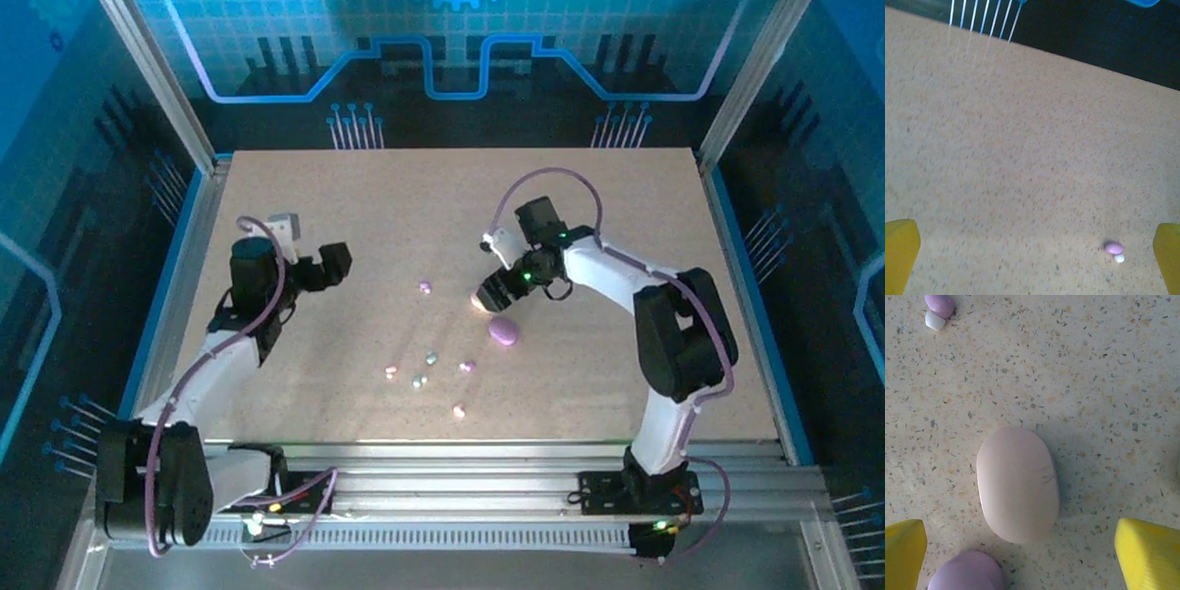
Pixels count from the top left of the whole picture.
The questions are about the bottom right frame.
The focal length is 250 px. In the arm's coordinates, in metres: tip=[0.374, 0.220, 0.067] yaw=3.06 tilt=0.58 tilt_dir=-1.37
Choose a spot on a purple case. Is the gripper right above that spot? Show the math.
Purple case: pixel (966, 572)
Going straight down, the gripper lands at: (1033, 510)
Error right in the image ≈ -0.035 m
Error up in the image ≈ -0.031 m
Image right, in the arm's axes = (cos(yaw), sin(yaw)) = (cos(3.06), sin(3.06)) = (-0.997, 0.082)
Image up, in the arm's axes = (-sin(yaw), cos(yaw)) = (-0.082, -0.997)
Move = error right × image right + error up × image up = -0.035 × (-0.997, 0.082) + (-0.031) × (-0.082, -0.997) = (0.037, 0.028) m
New position = tip + move = (0.374, 0.220) + (0.037, 0.028) = (0.411, 0.248) m
Length of the move = √(0.037² + 0.028²) = 0.046 m
Lined up (within 0.02 m)? 0.046 ≥ 0.02, so no
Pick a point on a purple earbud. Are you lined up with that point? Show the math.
Purple earbud: pixel (939, 301)
Going straight down, the gripper lands at: (1033, 510)
Error right in the image ≈ -0.056 m
Error up in the image ≈ 0.126 m
Image right, in the arm's axes = (cos(yaw), sin(yaw)) = (cos(3.06), sin(3.06)) = (-0.997, 0.082)
Image up, in the arm's axes = (-sin(yaw), cos(yaw)) = (-0.082, -0.997)
Move = error right × image right + error up × image up = -0.056 × (-0.997, 0.082) + 0.126 × (-0.082, -0.997) = (0.045, -0.130) m
New position = tip + move = (0.374, 0.220) + (0.045, -0.130) = (0.419, 0.090) m
Length of the move = √(0.045² + (-0.130)²) = 0.138 m
Lined up (within 0.02 m)? 0.138 ≥ 0.02, so no
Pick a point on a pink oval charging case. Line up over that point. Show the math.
Pink oval charging case: pixel (1017, 484)
Going straight down, the gripper lands at: (1033, 510)
Error right in the image ≈ -0.008 m
Error up in the image ≈ 0.014 m
Image right, in the arm's axes = (cos(yaw), sin(yaw)) = (cos(3.06), sin(3.06)) = (-0.997, 0.082)
Image up, in the arm's axes = (-sin(yaw), cos(yaw)) = (-0.082, -0.997)
Move = error right × image right + error up × image up = -0.008 × (-0.997, 0.082) + 0.014 × (-0.082, -0.997) = (0.007, -0.015) m
New position = tip + move = (0.374, 0.220) + (0.007, -0.015) = (0.381, 0.205) m
Length of the move = √(0.007² + (-0.015)²) = 0.017 m
Already lined up (within 0.02 m)? 0.017 < 0.02, so yes
